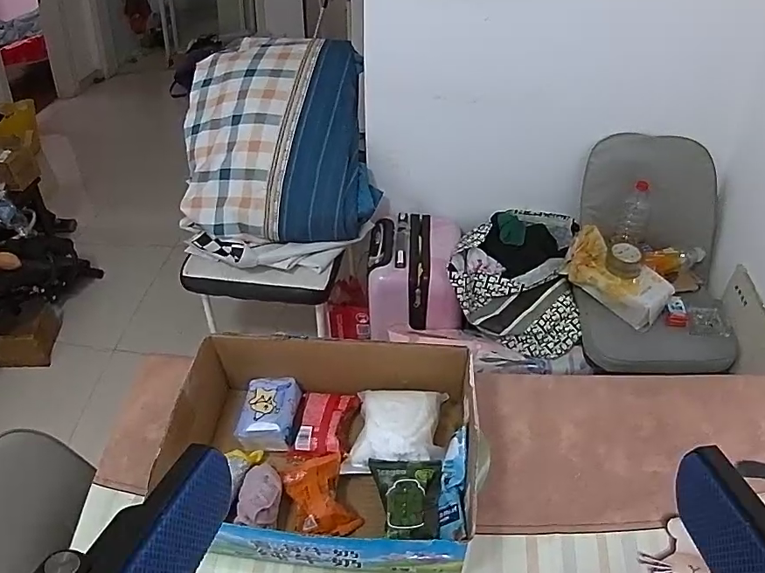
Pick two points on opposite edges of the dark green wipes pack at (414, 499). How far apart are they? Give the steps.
Actual size: about 6.6 cm
Edge pixels: (381, 498), (438, 500)
Size in pixels = sqrt((438 - 381)^2 + (500 - 498)^2) = 57 px
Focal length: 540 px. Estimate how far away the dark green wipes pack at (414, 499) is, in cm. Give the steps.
Distance from the camera = focal length * actual size / size in pixels = 540 * 6.6 / 57 = 62.5 cm
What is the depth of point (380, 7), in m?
1.171
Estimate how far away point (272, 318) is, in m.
1.883
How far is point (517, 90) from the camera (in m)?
1.312
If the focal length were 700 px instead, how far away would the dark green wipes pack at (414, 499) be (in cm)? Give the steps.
Distance from the camera = focal length * actual size / size in pixels = 700 * 6.6 / 57 = 81.1 cm
